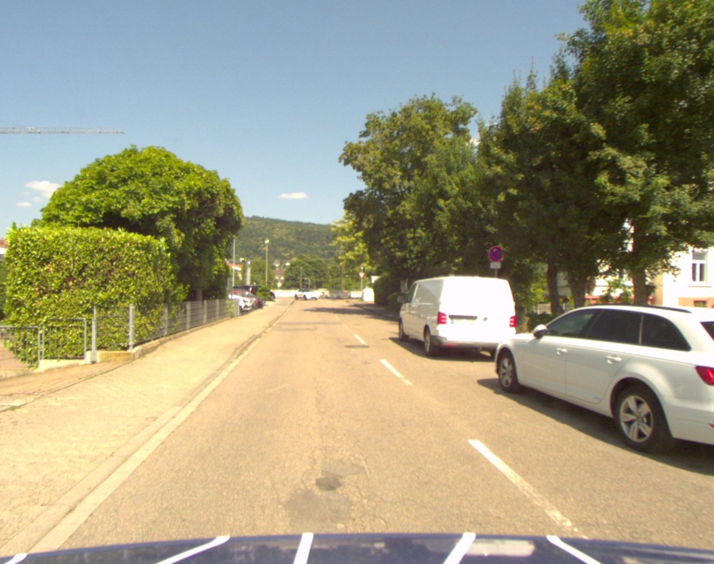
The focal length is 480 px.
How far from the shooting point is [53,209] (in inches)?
449

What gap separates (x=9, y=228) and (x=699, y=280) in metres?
38.7

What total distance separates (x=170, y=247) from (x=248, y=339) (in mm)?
4549

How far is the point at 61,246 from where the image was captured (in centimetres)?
946

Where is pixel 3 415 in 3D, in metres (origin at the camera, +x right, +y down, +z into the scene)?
(-4.61, 1.72, 5.70)

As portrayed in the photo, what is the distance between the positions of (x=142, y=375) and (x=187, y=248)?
5.62 m

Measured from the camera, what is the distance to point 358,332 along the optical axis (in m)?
23.1

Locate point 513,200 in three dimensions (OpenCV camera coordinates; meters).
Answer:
(3.87, -2.07, 12.79)

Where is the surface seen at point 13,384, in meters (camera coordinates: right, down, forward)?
(-7.31, 2.16, 9.32)

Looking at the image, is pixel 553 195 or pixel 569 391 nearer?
pixel 569 391

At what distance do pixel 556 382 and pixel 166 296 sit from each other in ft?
32.3

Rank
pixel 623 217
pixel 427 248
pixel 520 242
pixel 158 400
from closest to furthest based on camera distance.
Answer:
pixel 158 400 → pixel 623 217 → pixel 520 242 → pixel 427 248

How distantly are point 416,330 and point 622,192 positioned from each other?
559 centimetres

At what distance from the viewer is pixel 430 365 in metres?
11.4

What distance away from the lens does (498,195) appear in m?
13.1

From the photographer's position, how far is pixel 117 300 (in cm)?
972

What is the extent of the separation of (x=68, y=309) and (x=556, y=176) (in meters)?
11.6

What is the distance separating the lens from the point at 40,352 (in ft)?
31.2

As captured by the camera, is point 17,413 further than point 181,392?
No

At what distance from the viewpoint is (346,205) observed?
32190 mm

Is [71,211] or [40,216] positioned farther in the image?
[40,216]

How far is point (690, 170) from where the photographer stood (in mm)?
10640

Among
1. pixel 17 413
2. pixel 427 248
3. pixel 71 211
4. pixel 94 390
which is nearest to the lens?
pixel 17 413
